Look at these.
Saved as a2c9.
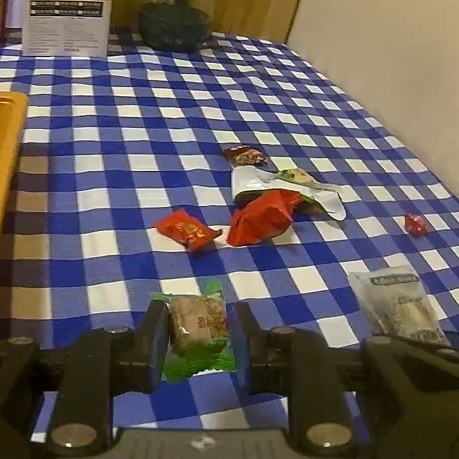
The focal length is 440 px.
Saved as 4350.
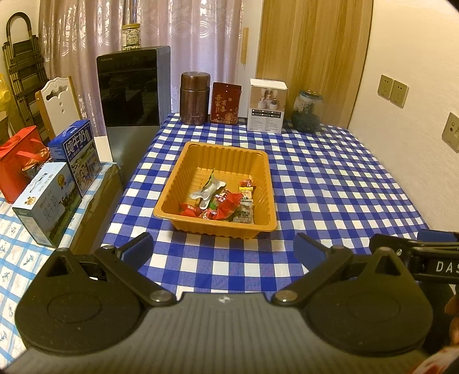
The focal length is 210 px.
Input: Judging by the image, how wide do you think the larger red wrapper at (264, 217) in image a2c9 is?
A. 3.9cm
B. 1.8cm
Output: A.
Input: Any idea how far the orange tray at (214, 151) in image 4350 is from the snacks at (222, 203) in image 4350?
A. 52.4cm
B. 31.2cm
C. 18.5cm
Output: C.
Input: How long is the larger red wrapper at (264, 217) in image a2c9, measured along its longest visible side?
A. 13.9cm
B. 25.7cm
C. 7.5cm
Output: C.
